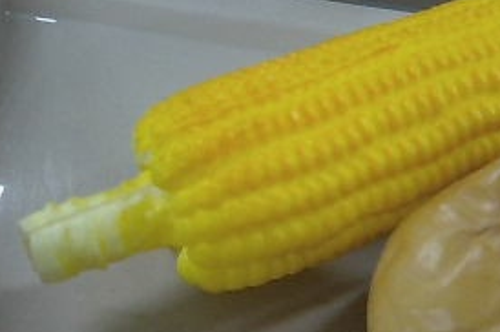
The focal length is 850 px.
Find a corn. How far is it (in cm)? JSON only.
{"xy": [296, 155], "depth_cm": 18.2}
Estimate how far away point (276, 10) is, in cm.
26.8
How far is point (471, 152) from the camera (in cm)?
19.0
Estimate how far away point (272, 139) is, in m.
0.184
